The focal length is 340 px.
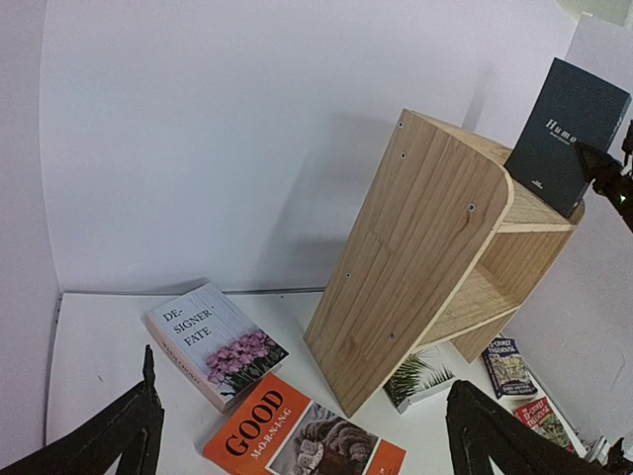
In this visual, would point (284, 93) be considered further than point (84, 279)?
No

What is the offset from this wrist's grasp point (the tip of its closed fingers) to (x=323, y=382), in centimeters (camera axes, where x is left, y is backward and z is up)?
(-3.1, -50.0, -23.1)

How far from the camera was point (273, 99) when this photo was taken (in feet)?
1.727

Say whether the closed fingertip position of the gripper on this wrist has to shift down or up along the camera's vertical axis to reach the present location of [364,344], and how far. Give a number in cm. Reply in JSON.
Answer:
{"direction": "down", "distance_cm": 12.5}

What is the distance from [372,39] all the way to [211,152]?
1.131 feet

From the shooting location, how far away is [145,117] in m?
0.460

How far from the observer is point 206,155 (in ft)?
1.770

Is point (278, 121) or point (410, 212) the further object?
point (278, 121)

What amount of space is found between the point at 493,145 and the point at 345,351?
18.33 inches

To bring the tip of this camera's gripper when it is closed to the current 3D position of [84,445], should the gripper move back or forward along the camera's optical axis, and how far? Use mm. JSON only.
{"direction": "back", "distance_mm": 39}

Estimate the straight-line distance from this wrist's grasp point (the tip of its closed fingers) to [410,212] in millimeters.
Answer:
367

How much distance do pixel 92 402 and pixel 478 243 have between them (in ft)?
1.927

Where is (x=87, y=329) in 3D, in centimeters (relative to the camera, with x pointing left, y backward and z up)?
(40.4, -51.1, -17.8)

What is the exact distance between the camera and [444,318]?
511 mm

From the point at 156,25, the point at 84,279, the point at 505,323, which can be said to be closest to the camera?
the point at 156,25

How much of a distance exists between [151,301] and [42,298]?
0.748 feet

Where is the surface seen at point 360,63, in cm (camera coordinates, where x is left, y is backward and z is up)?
(-9.4, -54.2, 29.7)

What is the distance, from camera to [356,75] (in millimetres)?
553

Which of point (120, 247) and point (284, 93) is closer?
point (284, 93)

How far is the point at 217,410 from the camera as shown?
0.483 meters

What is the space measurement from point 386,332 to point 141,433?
427 mm

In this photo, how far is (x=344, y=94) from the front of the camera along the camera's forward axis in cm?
56.9

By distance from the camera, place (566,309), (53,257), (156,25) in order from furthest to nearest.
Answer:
1. (566,309)
2. (53,257)
3. (156,25)

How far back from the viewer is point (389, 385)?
1.975 feet

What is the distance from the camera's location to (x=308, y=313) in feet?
2.428

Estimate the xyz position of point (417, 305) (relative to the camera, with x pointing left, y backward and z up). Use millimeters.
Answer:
(-142, -413, -95)

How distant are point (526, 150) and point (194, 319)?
706mm
